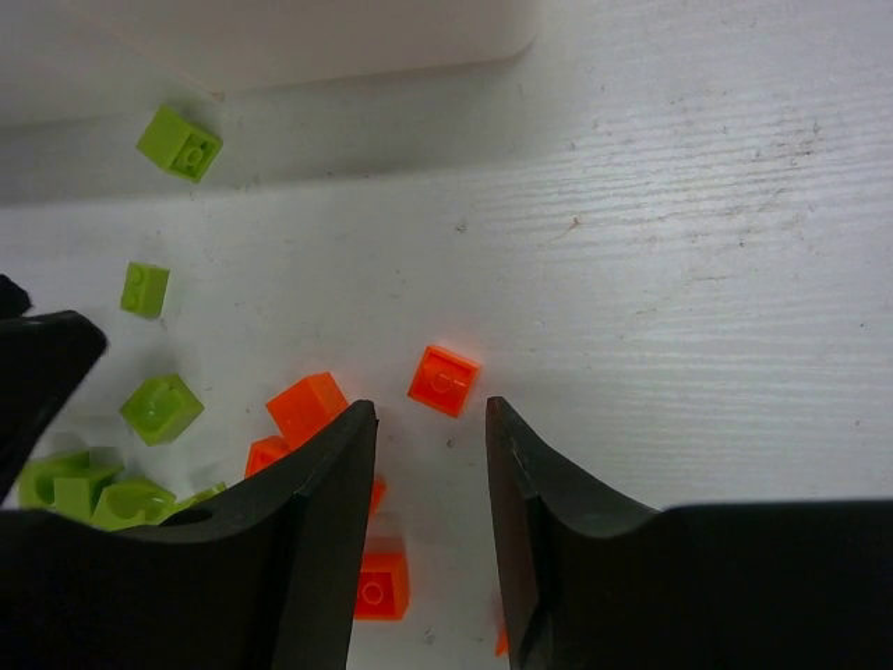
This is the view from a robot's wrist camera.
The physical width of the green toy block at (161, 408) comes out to 2 centimeters.
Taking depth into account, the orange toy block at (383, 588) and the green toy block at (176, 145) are 14 centimeters apart.
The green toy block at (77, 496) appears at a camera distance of 17 centimeters.
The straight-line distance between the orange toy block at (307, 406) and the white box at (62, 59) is 11 centimeters.
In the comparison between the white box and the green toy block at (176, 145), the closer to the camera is the white box.
